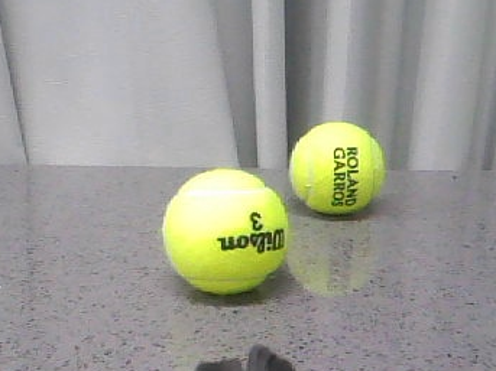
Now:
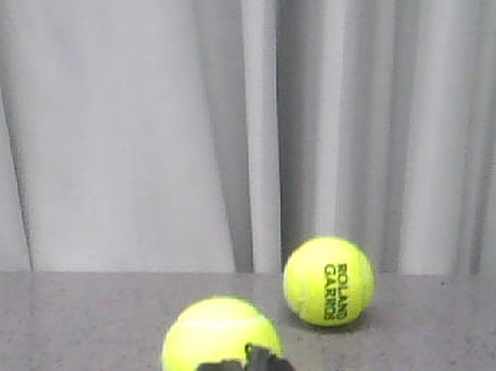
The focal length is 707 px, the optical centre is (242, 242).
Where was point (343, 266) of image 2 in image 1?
[353, 149]
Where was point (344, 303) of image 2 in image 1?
[354, 189]
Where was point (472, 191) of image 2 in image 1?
[488, 82]
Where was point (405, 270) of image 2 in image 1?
[416, 165]
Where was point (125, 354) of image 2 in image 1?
[125, 237]
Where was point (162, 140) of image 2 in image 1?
[163, 23]
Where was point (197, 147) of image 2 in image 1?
[199, 32]
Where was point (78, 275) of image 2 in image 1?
[76, 168]
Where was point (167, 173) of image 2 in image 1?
[167, 60]
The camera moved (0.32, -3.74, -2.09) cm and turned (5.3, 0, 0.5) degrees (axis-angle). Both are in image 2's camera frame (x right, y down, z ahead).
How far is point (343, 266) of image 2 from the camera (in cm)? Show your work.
Same point in image 1: (353, 149)
Lens distortion: small
With the camera's turn undone = (353, 149) rotated by (-5.3, 0, -0.5) degrees = (352, 214)
Shift in y = 214 − 266 = -52 px
Pixels from centre = 214 − 242 = -28 px
Depth = (focal length × move down − pixels from centre × move ahead) / shift = (707 × (-3.74) − (-28) × (-2.09)) / (-52) = (-2644.18 − 58.52) / (-52) = -2702.7 / (-52) = 52.0 cm
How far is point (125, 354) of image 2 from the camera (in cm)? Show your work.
Same point in image 1: (125, 237)
Lens distortion: small
With the camera's turn undone = (125, 237) rotated by (-5.3, 0, -0.5) degrees = (125, 304)
Shift in y = 304 − 354 = -50 px
Pixels from centre = 304 − 242 = 62 px
Depth = (focal length × move down − pixels from centre × move ahead) / shift = (707 × (-3.74) − 62 × (-2.09)) / (-50) = (-2644.18 − (-129.58)) / (-50) = -2514.6 / (-50) = 50.3 cm
